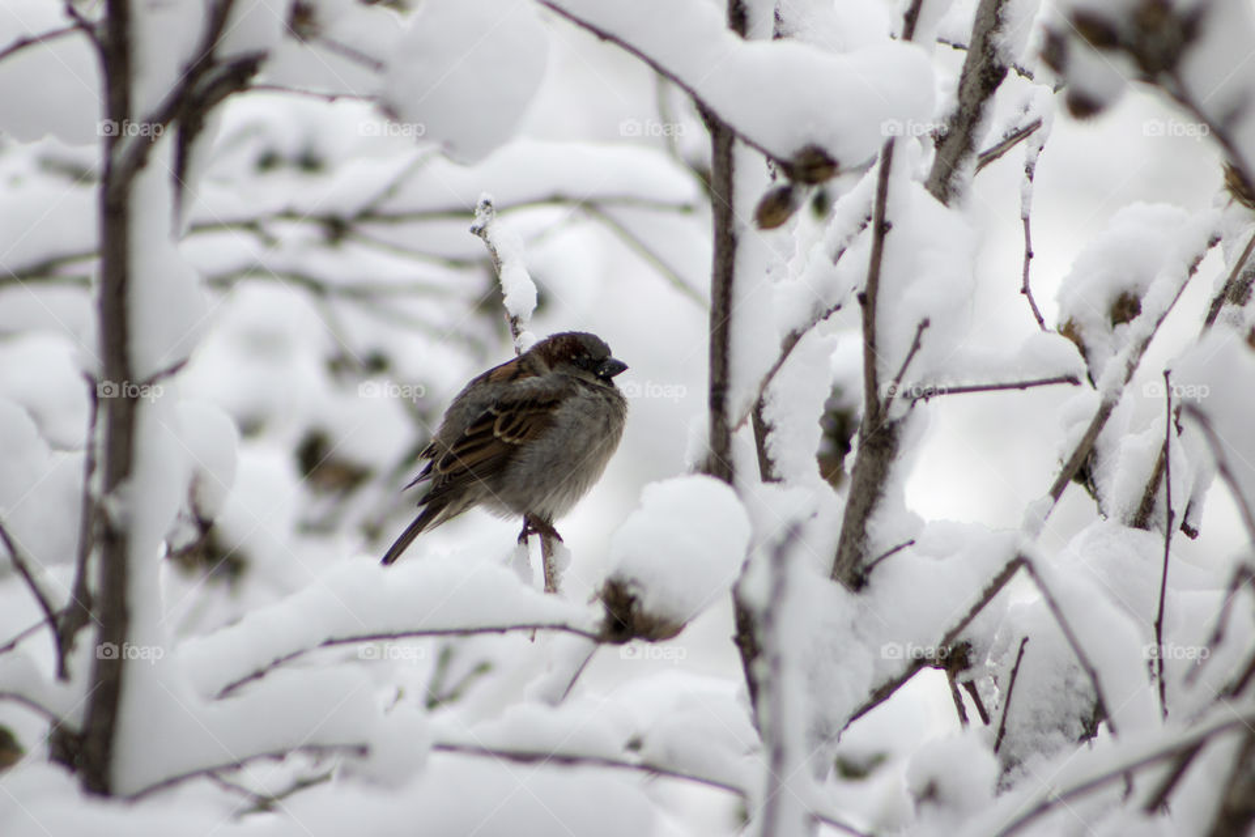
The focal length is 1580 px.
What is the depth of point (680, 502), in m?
0.770
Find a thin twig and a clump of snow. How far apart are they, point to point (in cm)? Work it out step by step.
Thin twig: at (403, 636), depth ≈ 77.1 cm
Clump of snow: at (680, 547), depth ≈ 75.3 cm
Gap across the image ≈ 14.2 cm
Depth gap = 77.1 - 75.3 = 1.8 cm
Distance = sqrt(gap across the image^2 + depth gap^2) = sqrt(14.2^2 + 1.8^2) = 14.3 cm
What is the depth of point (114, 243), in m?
0.690
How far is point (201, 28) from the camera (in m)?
0.712
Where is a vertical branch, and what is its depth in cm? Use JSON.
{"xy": [873, 408], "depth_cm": 95.0}
